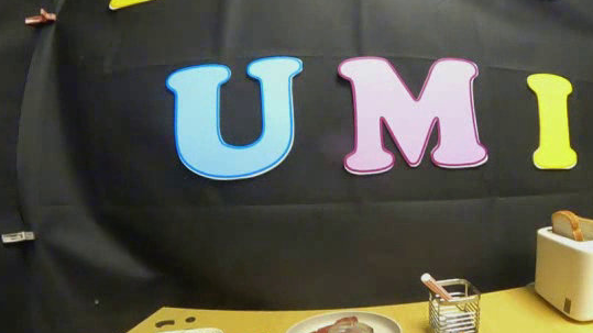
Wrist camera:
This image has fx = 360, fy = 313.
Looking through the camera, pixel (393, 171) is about 76 centimeters away.
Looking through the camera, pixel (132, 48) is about 83 centimeters away.
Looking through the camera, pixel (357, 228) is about 76 centimeters away.
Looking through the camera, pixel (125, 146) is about 80 centimeters away.
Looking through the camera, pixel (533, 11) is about 80 centimeters away.
